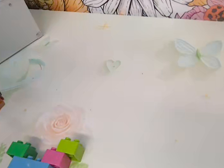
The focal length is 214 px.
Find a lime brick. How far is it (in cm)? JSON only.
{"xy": [71, 147], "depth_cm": 33.2}
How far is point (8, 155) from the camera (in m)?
0.367
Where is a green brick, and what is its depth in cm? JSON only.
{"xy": [20, 149], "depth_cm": 33.8}
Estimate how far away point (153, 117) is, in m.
0.382
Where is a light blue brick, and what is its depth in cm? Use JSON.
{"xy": [32, 167], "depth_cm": 31.7}
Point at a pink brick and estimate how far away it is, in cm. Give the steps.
Position in the image: (57, 158)
Edges: (44, 153), (69, 166)
Size in pixels = sqrt((69 - 44)^2 + (166 - 153)^2) = 28 px
True size: about 4.2 cm
Distance from the camera = focal length * true size / size in pixels = 214 * 4.2 / 28 = 32.1 cm
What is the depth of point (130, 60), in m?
0.473
